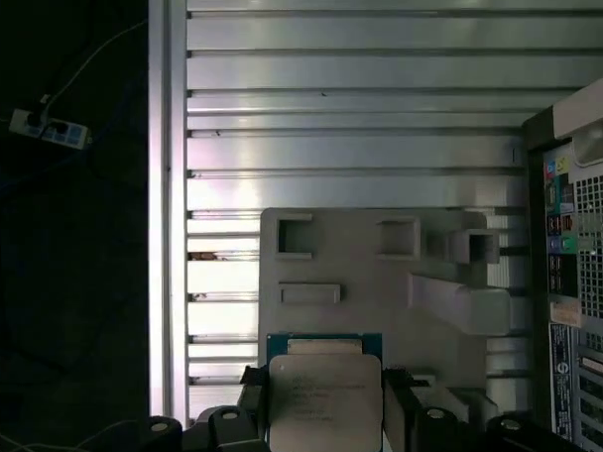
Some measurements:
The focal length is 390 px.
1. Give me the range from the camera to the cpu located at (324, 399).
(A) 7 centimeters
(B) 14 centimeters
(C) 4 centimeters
(B) 14 centimeters
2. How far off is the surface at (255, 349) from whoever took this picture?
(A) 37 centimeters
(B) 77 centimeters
(A) 37 centimeters
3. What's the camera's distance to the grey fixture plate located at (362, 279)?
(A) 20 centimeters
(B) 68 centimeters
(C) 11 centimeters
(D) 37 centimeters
(D) 37 centimeters
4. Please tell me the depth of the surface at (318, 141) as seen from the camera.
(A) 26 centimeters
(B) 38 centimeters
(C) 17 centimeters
(B) 38 centimeters
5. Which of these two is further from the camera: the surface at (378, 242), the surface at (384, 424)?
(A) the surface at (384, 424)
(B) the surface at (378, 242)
(B) the surface at (378, 242)
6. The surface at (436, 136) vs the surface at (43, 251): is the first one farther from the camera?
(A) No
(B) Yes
(A) No
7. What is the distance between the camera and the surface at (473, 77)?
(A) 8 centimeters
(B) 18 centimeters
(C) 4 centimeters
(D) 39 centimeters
(D) 39 centimeters
